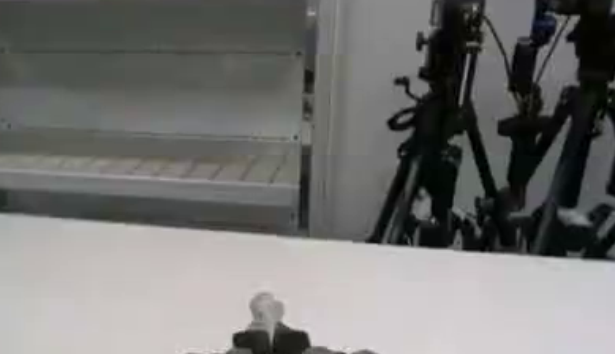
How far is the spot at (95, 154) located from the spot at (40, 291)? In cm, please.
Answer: 79.5
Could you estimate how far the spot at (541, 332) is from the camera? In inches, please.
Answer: 16.1
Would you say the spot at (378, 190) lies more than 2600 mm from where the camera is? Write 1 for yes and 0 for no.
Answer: 0
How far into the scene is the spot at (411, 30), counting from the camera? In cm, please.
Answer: 138.1
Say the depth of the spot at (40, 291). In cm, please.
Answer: 43.4
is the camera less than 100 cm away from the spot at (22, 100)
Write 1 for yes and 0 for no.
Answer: 0
